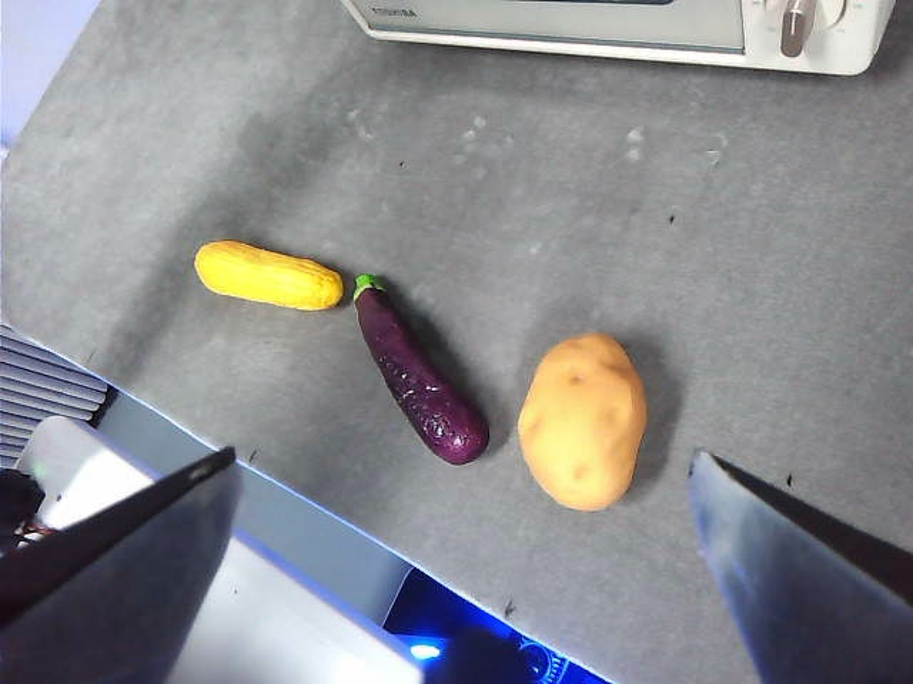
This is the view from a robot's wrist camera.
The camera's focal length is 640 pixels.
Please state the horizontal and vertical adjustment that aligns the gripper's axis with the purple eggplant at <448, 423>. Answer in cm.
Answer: 1.1 cm left and 10.9 cm down
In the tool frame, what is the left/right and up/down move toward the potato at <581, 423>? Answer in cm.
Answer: 5.7 cm right and 8.2 cm down
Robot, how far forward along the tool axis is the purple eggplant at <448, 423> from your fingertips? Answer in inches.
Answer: About 8.5 in
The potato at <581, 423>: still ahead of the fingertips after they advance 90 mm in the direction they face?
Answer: Yes
